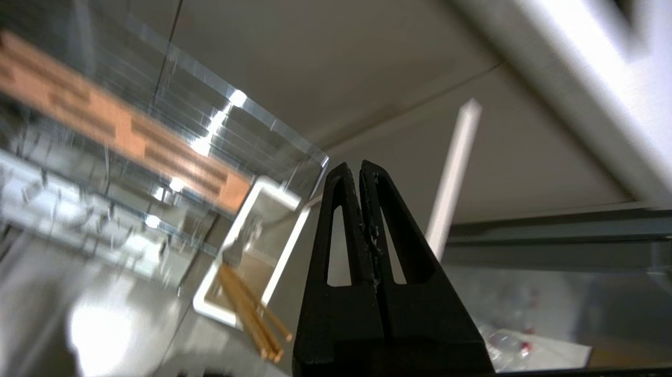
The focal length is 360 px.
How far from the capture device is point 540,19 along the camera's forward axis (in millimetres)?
313

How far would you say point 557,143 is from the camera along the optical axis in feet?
1.546

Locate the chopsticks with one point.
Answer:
(252, 317)

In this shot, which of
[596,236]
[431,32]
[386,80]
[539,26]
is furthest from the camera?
[596,236]

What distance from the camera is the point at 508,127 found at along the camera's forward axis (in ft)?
1.561

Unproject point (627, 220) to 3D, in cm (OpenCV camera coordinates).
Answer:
(45.6, 5.0, 55.7)

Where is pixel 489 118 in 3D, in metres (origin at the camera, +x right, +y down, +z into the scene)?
(0.201, -0.092, 0.473)

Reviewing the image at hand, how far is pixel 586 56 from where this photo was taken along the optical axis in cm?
34.0

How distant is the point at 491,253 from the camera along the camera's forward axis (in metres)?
0.747

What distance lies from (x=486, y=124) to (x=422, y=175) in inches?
7.37

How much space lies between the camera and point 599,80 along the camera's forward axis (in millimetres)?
349

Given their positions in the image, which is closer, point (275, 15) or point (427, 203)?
point (427, 203)

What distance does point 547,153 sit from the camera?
0.492m

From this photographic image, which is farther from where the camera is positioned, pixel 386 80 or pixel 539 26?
pixel 386 80

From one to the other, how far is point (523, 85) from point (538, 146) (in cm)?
11.8

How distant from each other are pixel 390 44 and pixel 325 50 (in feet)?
0.287

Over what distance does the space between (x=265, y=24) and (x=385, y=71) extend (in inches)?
6.41

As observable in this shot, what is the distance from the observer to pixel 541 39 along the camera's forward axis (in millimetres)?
330
